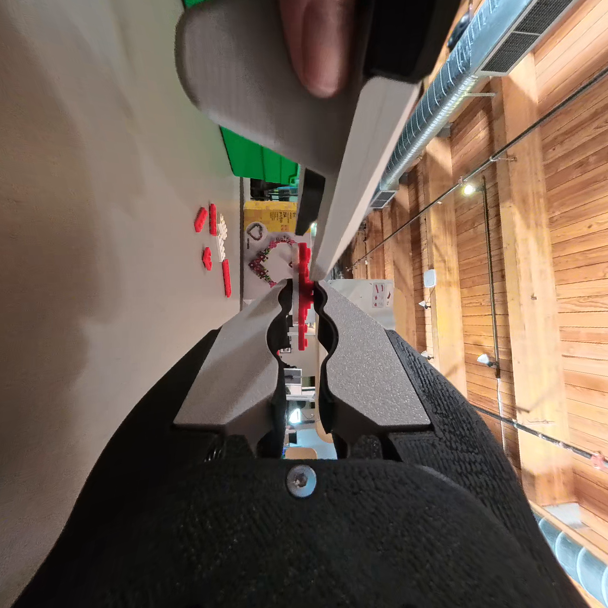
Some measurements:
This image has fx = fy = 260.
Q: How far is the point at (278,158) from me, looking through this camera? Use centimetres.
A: 36.6 centimetres.
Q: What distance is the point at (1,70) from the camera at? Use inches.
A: 2.6 inches.
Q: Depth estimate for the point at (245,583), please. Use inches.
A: 1.5 inches.
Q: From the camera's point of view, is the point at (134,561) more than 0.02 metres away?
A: Yes.
